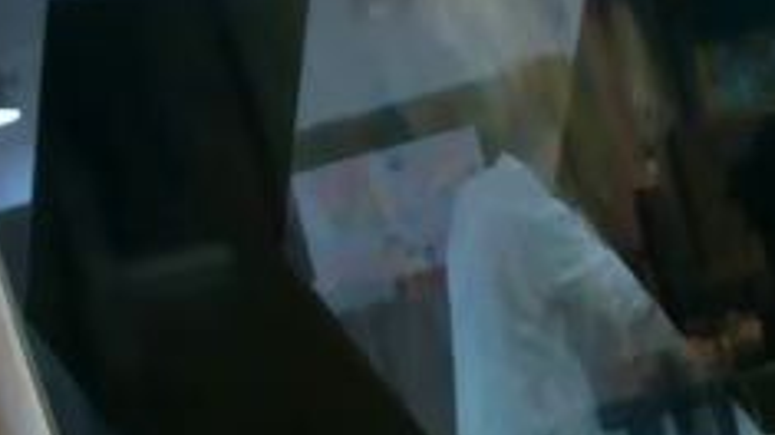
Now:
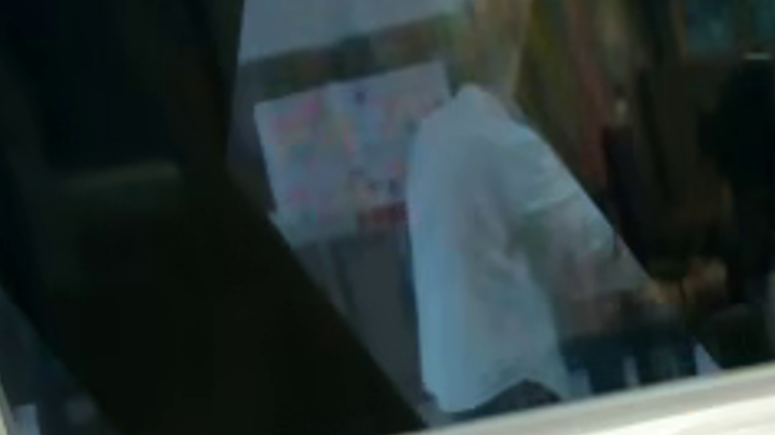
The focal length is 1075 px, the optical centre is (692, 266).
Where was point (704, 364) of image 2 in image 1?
[744, 424]
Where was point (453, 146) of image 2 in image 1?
[489, 221]
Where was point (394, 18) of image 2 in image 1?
[427, 87]
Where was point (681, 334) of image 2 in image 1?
[718, 393]
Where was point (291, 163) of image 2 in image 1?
[330, 229]
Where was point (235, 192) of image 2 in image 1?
[287, 272]
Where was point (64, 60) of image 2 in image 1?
[124, 154]
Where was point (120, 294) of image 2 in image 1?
[181, 375]
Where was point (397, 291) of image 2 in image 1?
[444, 362]
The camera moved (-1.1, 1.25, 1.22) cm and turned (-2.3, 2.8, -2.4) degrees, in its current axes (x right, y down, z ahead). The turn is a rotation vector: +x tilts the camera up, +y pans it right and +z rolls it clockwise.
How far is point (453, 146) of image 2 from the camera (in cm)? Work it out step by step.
Match in image 1: (489, 221)
Lens distortion: small
Corrected for the turn = (489, 221) rotated by (2.3, -2.8, 2.4) degrees = (436, 167)
Disparity in y = 167 − 146 = 21 px
Pixels from centre = 167 − 266 = -99 px
Depth = (focal length × move down − pixels from centre × move ahead) ÷ disparity = (1075 × 1.25 − (-99) × 1.22) ÷ 21 = (1343.75 − (-120.78)) ÷ 21 = 1464.53 ÷ 21 = 69.7 cm
